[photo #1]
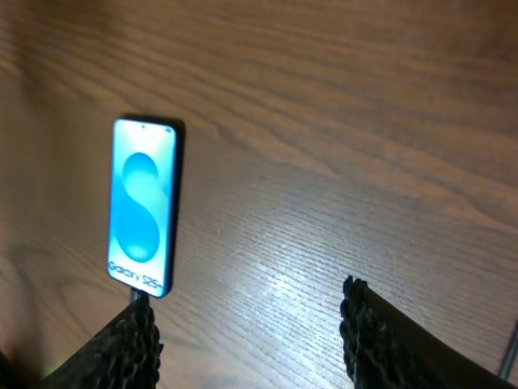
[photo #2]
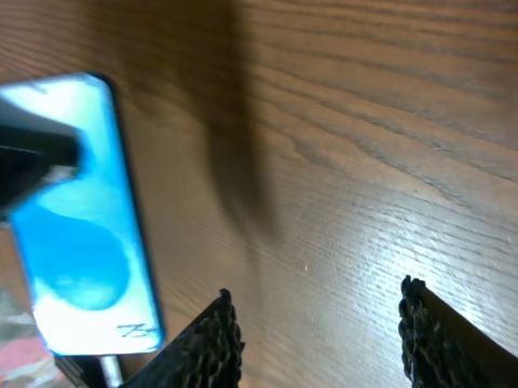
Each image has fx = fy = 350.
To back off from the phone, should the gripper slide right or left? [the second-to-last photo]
right

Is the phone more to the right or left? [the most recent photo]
left

